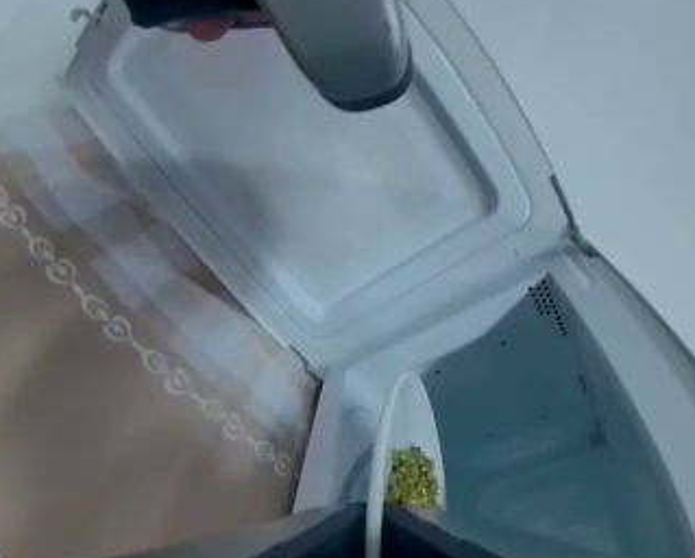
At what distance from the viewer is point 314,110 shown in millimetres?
216

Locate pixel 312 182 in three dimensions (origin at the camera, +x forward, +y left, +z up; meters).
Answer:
(0.233, 0.025, 0.068)

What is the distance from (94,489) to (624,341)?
275 mm

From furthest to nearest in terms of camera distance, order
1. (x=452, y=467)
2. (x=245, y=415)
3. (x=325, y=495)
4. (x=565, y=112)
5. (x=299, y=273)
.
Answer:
1. (x=565, y=112)
2. (x=452, y=467)
3. (x=299, y=273)
4. (x=245, y=415)
5. (x=325, y=495)

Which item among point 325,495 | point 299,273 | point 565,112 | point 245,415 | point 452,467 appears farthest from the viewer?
point 565,112

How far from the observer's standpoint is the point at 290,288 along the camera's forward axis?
0.864ft

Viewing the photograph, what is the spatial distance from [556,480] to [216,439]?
0.357m

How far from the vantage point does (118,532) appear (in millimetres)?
121

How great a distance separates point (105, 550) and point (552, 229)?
1.052ft

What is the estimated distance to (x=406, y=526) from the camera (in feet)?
0.253

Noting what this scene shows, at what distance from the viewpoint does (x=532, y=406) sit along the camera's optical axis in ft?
0.937

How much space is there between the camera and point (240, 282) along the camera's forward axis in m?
0.264

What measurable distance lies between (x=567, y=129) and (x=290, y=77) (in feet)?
1.369

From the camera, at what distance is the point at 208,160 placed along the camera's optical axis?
0.237 m

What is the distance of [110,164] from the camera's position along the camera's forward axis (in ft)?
0.771

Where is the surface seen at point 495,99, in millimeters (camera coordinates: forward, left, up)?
(177, -83, 109)

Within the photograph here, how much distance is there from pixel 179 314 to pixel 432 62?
0.228 metres

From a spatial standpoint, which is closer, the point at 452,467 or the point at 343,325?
the point at 343,325

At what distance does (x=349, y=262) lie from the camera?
0.249m

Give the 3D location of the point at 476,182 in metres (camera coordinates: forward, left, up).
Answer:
(0.205, -0.081, 0.065)

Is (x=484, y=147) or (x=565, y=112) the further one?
(x=565, y=112)

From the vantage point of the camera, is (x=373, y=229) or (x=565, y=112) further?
(x=565, y=112)

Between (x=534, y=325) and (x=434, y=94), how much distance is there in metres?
0.177
